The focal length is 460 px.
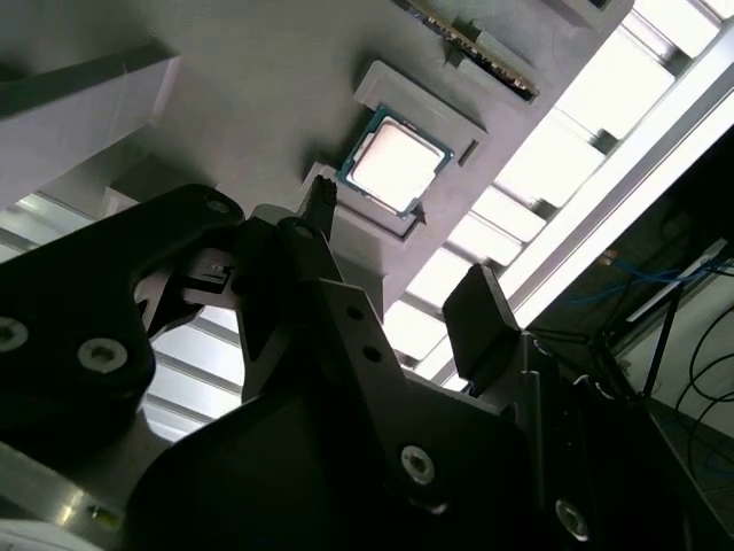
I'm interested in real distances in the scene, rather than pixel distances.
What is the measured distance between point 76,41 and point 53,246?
5.96 inches

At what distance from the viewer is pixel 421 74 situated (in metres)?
0.19

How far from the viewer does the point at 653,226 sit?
46.01 inches

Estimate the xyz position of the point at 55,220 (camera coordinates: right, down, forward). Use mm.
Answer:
(-161, -26, 233)

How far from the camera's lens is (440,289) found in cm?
25.4

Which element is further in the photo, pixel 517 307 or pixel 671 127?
pixel 517 307

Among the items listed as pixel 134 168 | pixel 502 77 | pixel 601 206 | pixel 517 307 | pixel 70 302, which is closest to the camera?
pixel 70 302

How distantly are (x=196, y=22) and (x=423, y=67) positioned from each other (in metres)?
0.09

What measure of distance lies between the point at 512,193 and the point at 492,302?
0.10 meters

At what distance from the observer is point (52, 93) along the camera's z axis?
0.12m

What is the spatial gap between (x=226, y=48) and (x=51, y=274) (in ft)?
0.47

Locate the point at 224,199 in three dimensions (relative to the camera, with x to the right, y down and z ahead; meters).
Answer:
(-0.035, -0.018, 0.113)

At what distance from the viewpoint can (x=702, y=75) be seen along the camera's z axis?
7.56 inches

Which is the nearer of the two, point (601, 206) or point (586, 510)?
point (586, 510)

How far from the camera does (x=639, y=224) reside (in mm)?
1171

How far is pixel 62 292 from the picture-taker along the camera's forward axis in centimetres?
7.0

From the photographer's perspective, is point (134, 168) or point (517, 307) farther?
point (517, 307)

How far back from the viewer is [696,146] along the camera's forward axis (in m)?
0.21

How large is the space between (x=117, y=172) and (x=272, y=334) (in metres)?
0.16

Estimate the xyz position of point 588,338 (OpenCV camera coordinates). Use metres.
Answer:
(0.632, 0.187, 1.279)

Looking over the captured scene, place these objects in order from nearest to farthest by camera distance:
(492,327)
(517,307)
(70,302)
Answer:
(70,302)
(492,327)
(517,307)

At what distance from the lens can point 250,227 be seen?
0.374 ft

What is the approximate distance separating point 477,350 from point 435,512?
0.08 metres
